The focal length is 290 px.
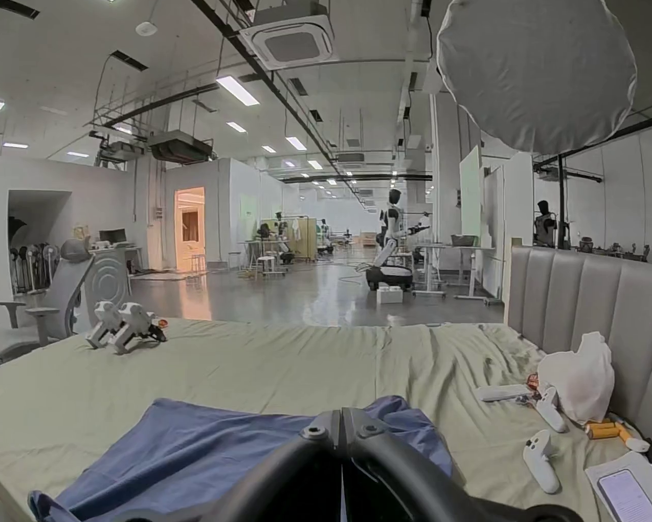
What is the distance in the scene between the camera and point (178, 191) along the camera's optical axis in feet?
23.785

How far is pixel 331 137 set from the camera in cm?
813.7

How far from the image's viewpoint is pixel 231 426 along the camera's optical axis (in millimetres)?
526

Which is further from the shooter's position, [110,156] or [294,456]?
[110,156]

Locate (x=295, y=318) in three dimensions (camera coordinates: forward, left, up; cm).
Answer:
(313.4, 33.5, -62.7)

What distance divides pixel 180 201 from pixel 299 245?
3.545 metres

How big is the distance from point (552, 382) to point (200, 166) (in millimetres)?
8294

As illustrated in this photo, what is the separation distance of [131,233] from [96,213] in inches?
46.03

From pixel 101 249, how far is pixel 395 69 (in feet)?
22.237

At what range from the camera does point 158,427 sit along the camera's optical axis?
496 millimetres

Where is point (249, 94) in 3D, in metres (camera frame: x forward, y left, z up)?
(4.503, 1.368, 2.914)

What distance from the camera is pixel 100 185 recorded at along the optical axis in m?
5.910

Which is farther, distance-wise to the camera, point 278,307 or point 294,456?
point 278,307

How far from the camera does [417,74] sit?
18.625 ft

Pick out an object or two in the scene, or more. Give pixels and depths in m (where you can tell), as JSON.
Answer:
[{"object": "white bag", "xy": [578, 382], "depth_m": 0.412}, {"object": "shirt", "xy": [194, 452], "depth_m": 0.425}, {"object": "grey headboard", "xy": [651, 328]}]

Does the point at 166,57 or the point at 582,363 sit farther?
the point at 166,57

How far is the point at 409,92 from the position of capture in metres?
6.328

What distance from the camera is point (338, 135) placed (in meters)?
8.031
